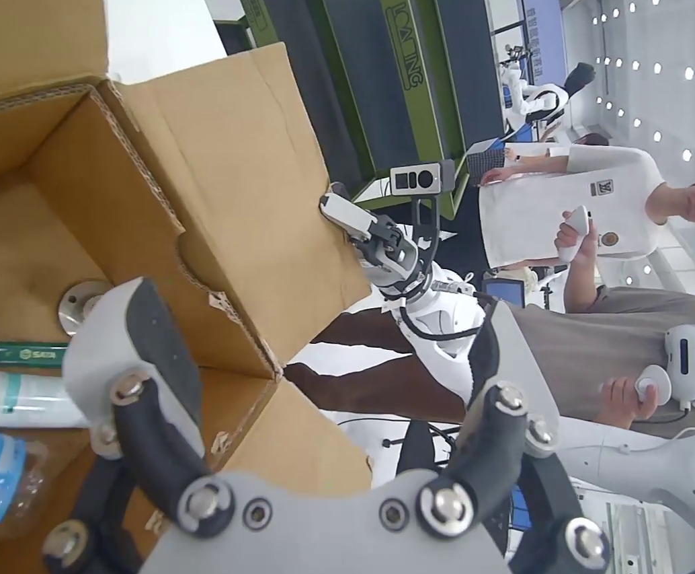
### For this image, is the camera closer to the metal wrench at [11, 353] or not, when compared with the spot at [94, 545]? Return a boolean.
False

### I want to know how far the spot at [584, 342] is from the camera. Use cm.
76.4 centimeters.

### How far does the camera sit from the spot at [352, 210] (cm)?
29.0 centimeters.

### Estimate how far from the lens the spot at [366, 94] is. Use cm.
109.3 centimeters.

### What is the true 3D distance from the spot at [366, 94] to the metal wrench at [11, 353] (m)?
1.170 meters.

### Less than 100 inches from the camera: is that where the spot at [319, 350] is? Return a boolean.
True

